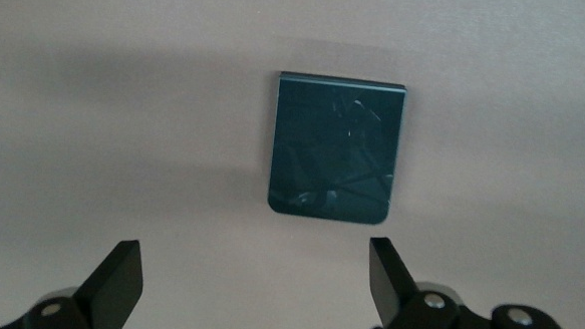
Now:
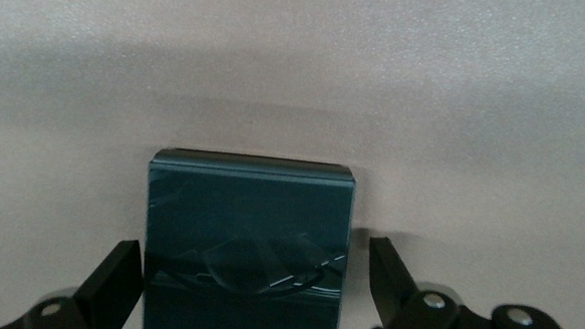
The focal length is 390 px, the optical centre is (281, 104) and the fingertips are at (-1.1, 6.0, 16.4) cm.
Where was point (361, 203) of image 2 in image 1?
[409, 108]
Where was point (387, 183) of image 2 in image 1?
[426, 95]
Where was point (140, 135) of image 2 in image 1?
[265, 63]
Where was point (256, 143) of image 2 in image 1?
[341, 69]
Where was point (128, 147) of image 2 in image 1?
[257, 72]
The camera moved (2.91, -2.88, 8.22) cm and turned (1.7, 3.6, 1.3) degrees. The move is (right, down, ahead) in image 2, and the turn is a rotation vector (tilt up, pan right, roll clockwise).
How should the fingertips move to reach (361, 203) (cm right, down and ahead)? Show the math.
In image 1: (409, 108)
Lens distortion: small
Without the rotation = (409, 108) rotated by (-1.7, -3.6, -1.3) degrees = (383, 117)
Parallax in y = 117 - 203 = -86 px
Pixels from centre = 117 - 104 = 13 px
Depth = (focal length · move down - pixels from centre · move ahead) / parallax = (390 · (-2.88) - 13 · 8.22) / (-86) = (-1123.2 - 106.86) / (-86) = -1230.06 / (-86) = 14.3 cm
Right of the camera = (x - centre x) · depth / focal length = (361 - 281) · 14.3 / 390 = 2.9 cm
Down from the camera = (y - centre y) · depth / focal length = (203 - 104) · 14.3 / 390 = 3.6 cm
From the fingertips = (right, down, depth) - fingertips = (2.9, 3.6, 14.3) - (-1.1, 6.0, 16.4) = (4.0, -2.4, -2.1) cm
If I closed now, would that point be between the fingertips? no
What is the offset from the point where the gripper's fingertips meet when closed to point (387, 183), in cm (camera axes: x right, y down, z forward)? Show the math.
In image 1: (426, 95)
Lens distortion: small
Without the rotation = (426, 95) rotated by (-1.7, -3.6, -1.3) degrees = (399, 104)
Parallax in y = 104 - 183 = -79 px
Pixels from centre = 104 - 104 = 0 px
Depth = (focal length · move down - pixels from centre · move ahead) / parallax = (390 · (-2.88) - 0 · 8.22) / (-79) = (-1123.2 - 0) / (-79) = -1123.2 / (-79) = 14.2 cm
Right of the camera = (x - centre x) · depth / focal length = (387 - 281) · 14.2 / 390 = 3.9 cm
Down from the camera = (y - centre y) · depth / focal length = (183 - 104) · 14.2 / 390 = 2.9 cm
From the fingertips = (right, down, depth) - fingertips = (3.9, 2.9, 14.2) - (-1.1, 6.0, 16.4) = (5.0, -3.1, -2.2) cm
If I closed now, would that point be between the fingertips? no
